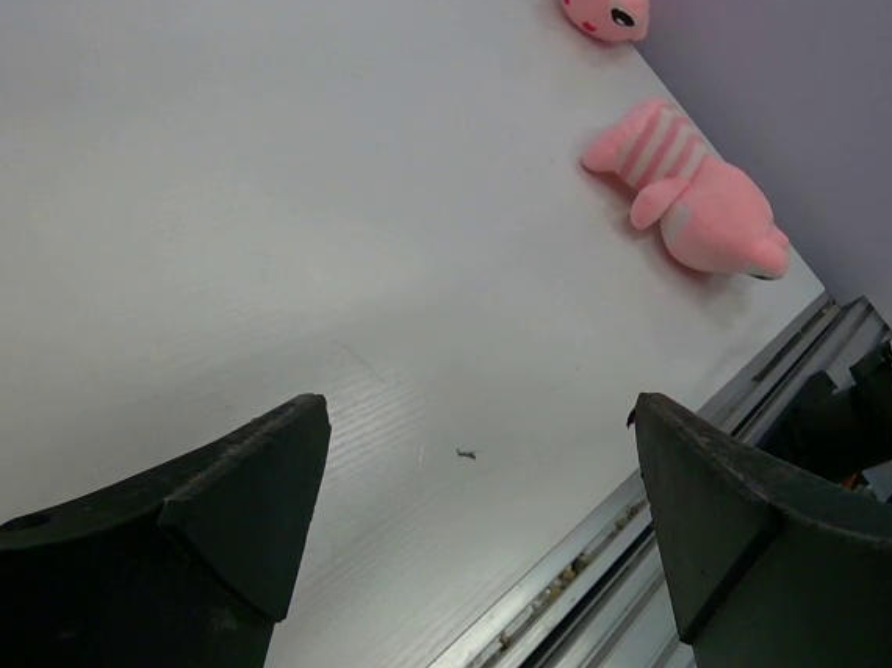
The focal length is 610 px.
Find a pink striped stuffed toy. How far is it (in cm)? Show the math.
Location: (711, 211)
Opposite edges: (615, 126), (769, 279)
Size in the image = √((769 − 615)² + (279 − 126)²) = 217 px
Physical size ≈ 18.3 cm
Distance from the camera = focal length × physical size ÷ size in the image = 610 × 18.3 ÷ 217 = 51.4 cm
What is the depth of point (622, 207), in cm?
54.9
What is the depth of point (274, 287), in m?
0.331
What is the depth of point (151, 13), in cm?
37.6
